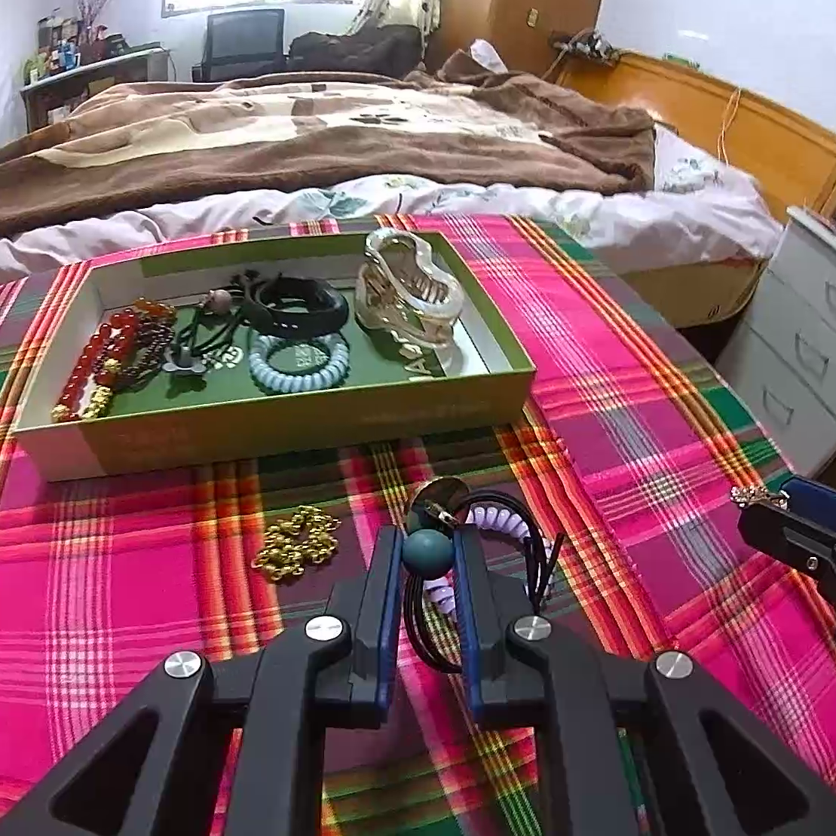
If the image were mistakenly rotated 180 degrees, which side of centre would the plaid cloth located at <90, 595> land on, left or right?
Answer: right
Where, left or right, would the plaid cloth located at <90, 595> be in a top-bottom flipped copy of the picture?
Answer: left
